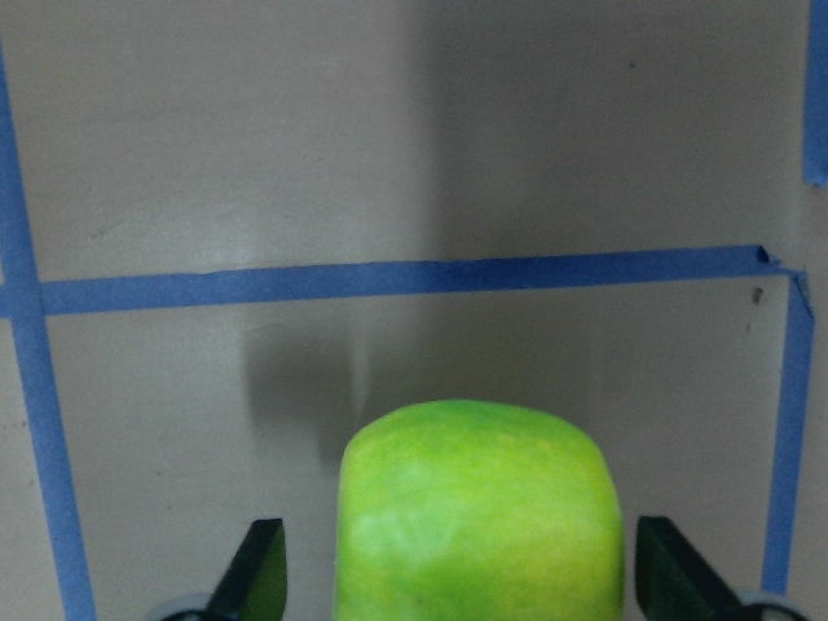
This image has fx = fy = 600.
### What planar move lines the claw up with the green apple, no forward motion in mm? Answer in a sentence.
The planar move that aligns the end effector with the green apple is 1 millimetre right and 18 millimetres up.

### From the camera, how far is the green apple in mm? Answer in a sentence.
Measured from the camera, the green apple is 127 millimetres away.

